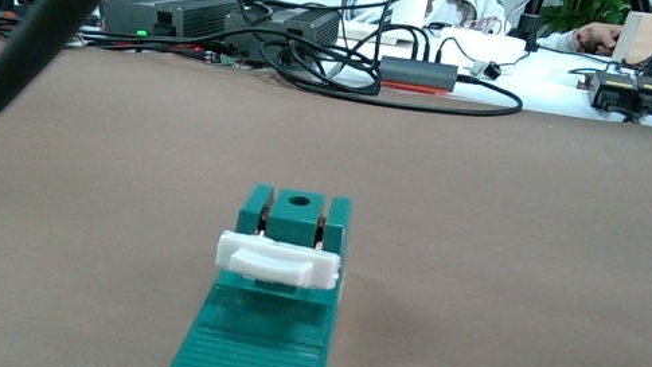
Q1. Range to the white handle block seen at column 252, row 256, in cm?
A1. About 16.1 centimetres.

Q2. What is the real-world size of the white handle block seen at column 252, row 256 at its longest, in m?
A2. About 0.039 metres, I think.

